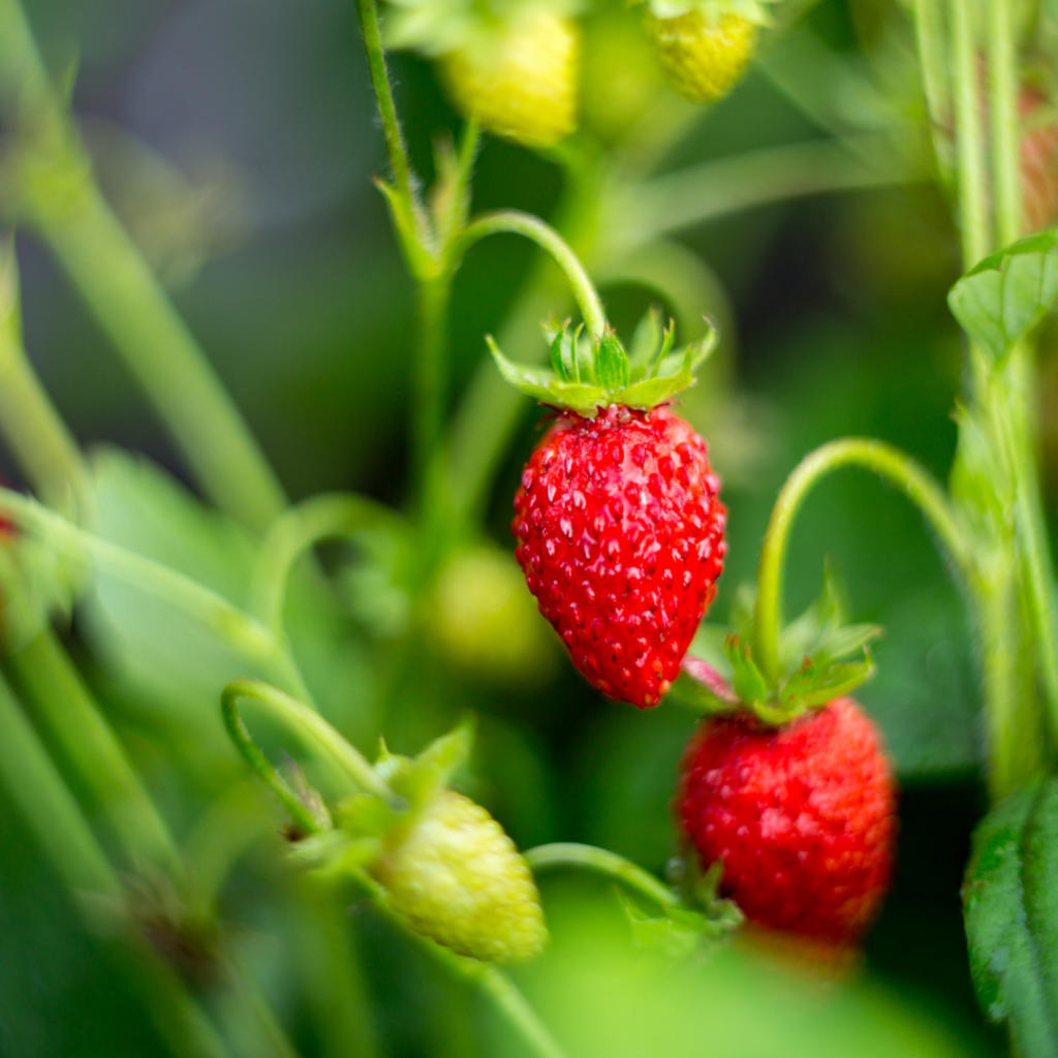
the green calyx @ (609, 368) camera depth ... 0.12 m
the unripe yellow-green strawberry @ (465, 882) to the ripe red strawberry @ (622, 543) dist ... 0.02 m
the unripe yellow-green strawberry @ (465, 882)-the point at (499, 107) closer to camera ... the unripe yellow-green strawberry @ (465, 882)
